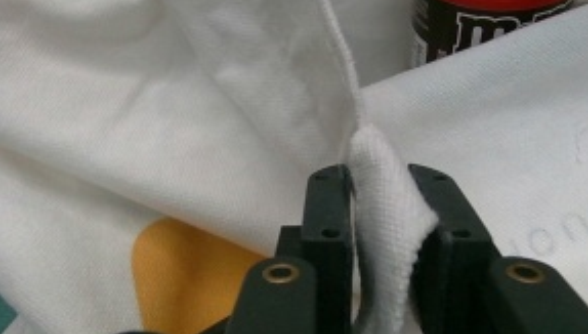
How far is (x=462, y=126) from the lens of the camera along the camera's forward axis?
141 millimetres

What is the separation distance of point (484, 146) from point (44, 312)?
0.130 metres

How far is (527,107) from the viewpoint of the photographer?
0.457 ft

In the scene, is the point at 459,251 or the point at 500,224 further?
the point at 500,224

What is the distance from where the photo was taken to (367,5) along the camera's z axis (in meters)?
0.240

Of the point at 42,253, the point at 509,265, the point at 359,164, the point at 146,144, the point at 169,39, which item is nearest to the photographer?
the point at 509,265

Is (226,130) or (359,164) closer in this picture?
(359,164)

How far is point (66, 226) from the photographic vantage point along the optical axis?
0.413ft

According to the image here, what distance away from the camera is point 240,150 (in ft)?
0.456

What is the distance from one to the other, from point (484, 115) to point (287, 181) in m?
0.067

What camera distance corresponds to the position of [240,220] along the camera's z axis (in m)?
0.128

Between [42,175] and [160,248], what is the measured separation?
0.129 ft

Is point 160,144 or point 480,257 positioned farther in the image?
point 160,144

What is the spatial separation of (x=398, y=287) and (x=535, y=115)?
0.309ft

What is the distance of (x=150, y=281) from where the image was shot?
13.2cm

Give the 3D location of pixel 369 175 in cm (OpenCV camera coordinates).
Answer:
(1.6, 0.2, 9.0)

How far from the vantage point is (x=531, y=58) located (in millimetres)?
133

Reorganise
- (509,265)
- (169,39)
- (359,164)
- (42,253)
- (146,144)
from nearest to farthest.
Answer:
(509,265) < (359,164) < (42,253) < (146,144) < (169,39)

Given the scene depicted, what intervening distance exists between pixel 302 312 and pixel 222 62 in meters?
0.104

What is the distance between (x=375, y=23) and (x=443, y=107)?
0.395 feet

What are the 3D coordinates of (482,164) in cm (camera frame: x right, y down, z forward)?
(6.0, -0.1, 13.8)

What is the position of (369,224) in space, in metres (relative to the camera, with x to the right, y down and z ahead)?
(0.015, 0.011, 0.087)

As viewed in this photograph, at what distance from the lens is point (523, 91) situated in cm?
13.7
